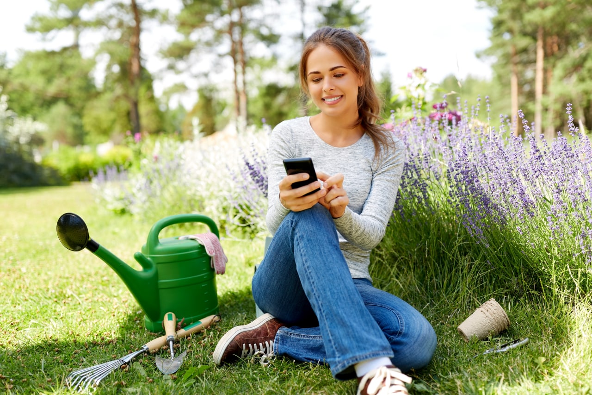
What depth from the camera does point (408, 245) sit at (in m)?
2.25

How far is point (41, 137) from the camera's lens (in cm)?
1608

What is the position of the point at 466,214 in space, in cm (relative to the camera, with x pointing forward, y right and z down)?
(202, 80, 8)

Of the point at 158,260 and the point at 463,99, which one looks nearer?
the point at 158,260

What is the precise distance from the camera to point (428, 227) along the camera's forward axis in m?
2.21

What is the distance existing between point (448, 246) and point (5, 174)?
12624 millimetres

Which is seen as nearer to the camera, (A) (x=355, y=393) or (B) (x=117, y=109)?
(A) (x=355, y=393)

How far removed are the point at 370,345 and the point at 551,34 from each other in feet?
63.6

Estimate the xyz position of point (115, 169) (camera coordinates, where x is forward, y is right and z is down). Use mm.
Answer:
(5621, -2362, -363)

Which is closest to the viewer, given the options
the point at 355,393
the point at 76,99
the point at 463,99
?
the point at 355,393

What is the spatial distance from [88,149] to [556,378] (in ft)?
105

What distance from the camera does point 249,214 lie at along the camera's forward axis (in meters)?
3.79

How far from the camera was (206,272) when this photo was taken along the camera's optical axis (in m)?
2.10

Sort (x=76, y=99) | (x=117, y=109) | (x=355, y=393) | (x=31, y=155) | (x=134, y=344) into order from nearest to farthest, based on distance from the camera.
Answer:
(x=355, y=393)
(x=134, y=344)
(x=31, y=155)
(x=76, y=99)
(x=117, y=109)

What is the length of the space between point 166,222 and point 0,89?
16.4 meters

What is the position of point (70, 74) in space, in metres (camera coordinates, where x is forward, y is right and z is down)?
(13.75, -7.21, -3.94)

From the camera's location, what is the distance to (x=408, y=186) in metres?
2.32

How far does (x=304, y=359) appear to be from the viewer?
1664mm

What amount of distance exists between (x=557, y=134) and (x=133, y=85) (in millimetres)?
13592

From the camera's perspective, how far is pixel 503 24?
17875mm

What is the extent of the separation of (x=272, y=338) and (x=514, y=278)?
1.10m

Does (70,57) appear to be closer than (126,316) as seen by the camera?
No

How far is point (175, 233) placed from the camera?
425cm
